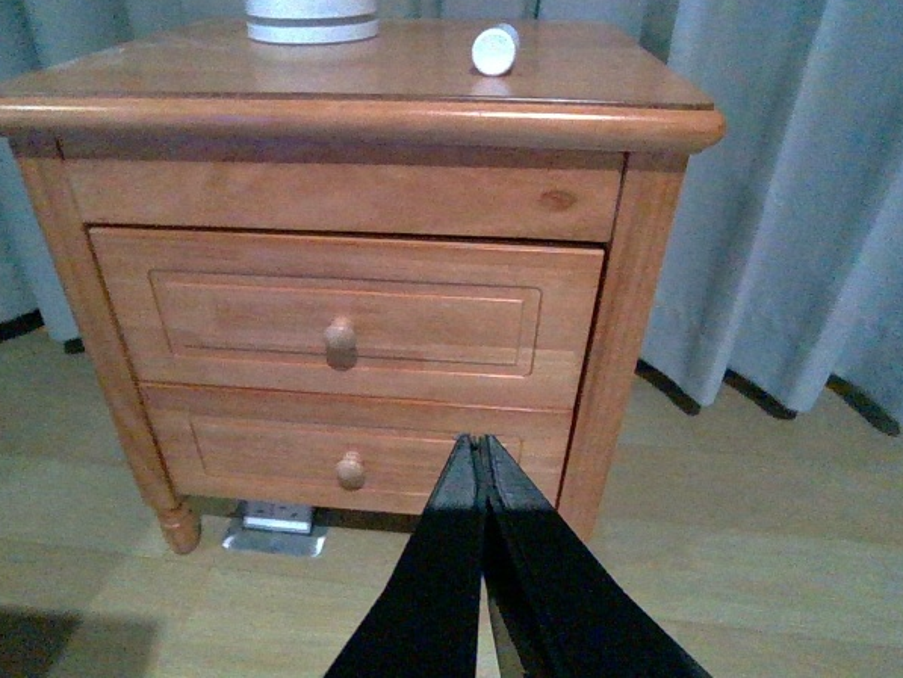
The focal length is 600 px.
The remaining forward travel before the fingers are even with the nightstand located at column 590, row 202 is 0.300 m.
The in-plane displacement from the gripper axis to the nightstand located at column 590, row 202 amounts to 0.099 m right and 0.058 m down.
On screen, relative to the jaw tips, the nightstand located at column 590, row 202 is higher.
